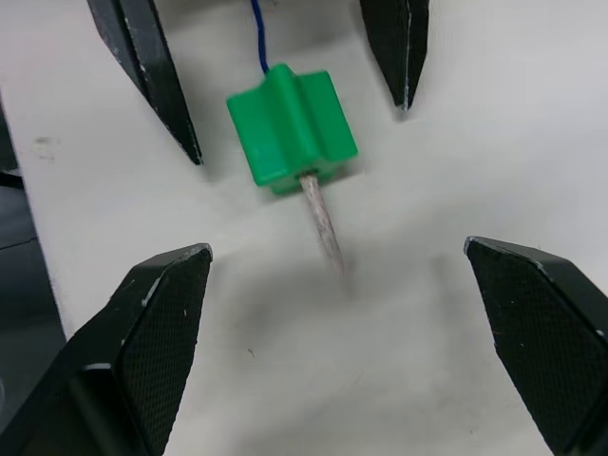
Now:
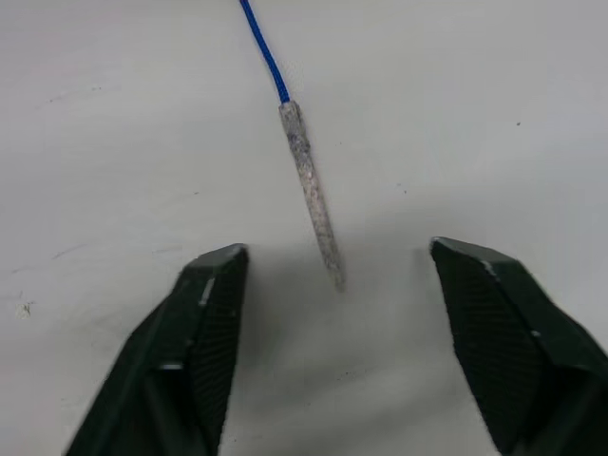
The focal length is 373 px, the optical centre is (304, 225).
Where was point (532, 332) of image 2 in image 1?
on the gripper
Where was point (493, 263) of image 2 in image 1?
on the gripper
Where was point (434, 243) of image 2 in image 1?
on the gripper
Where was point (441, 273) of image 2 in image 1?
on the gripper
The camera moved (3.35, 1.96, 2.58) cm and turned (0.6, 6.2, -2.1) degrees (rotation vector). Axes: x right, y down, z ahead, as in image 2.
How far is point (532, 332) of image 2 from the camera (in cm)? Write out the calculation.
Match in image 1: it moves with the camera, so can't triangulate
Depth by eye ≈ 6.2 cm
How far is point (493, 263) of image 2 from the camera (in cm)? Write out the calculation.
Match in image 1: it moves with the camera, so can't triangulate
Depth by eye ≈ 7.5 cm
